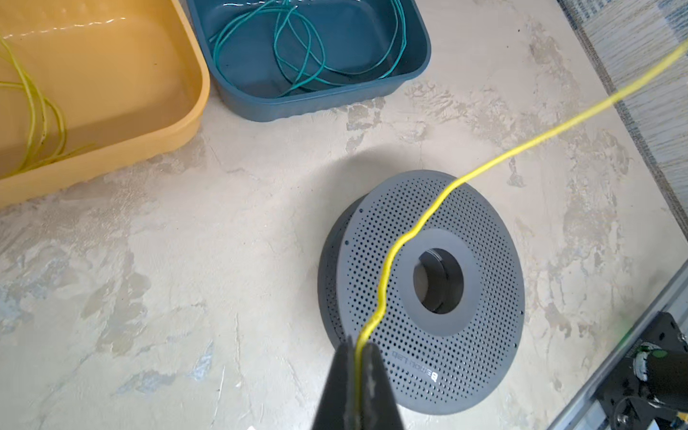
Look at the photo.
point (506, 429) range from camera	14.6 inches
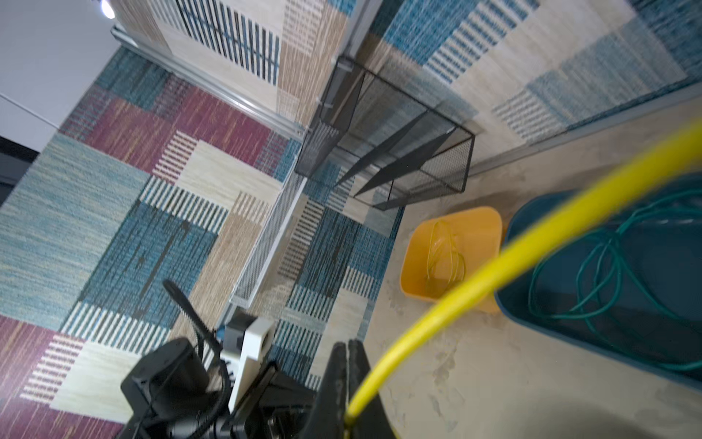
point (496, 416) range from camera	13.4 inches
